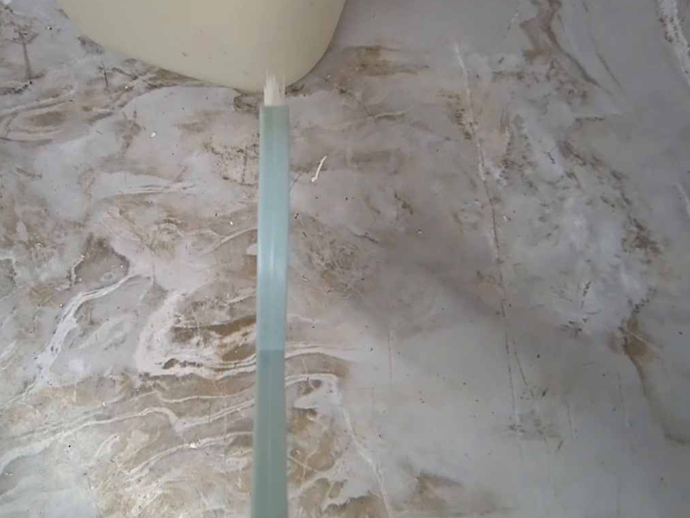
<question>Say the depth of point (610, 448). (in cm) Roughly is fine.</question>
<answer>Roughly 29 centimetres.</answer>
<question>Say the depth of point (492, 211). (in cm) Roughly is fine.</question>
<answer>Roughly 31 centimetres.</answer>
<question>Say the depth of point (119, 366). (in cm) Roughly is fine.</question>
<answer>Roughly 26 centimetres.</answer>
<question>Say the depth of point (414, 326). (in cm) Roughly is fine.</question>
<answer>Roughly 29 centimetres.</answer>
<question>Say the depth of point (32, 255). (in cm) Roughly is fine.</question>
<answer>Roughly 27 centimetres.</answer>
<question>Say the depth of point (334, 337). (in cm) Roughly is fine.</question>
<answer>Roughly 28 centimetres.</answer>
